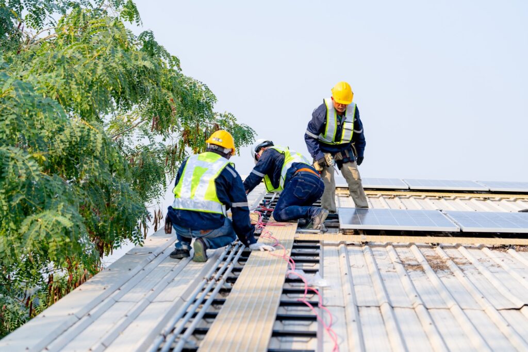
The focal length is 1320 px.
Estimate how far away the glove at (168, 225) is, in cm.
975.0
